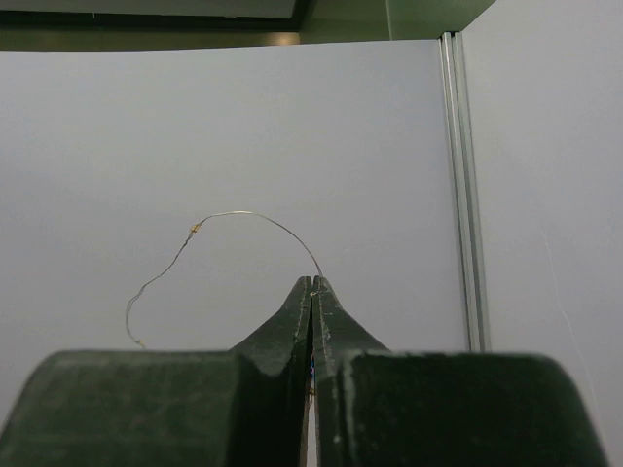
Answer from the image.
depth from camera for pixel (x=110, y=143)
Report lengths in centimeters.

58.7

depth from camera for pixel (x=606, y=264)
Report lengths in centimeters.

42.5

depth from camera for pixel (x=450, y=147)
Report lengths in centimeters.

66.2

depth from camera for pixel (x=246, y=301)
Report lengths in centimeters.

60.9

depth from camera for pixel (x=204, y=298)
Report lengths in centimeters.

59.9

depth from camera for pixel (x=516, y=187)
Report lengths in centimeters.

55.3

